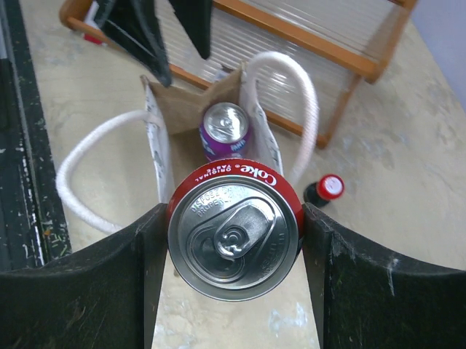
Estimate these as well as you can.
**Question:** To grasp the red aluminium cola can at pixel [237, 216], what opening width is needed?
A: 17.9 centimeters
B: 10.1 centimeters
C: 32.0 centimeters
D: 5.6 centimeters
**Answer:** D

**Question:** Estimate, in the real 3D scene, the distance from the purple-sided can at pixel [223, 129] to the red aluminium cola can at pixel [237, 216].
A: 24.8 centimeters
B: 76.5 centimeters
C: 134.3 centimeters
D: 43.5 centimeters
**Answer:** A

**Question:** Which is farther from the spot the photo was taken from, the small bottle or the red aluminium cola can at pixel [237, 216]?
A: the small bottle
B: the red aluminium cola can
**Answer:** A

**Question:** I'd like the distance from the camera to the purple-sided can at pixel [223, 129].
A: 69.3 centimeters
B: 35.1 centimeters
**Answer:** B

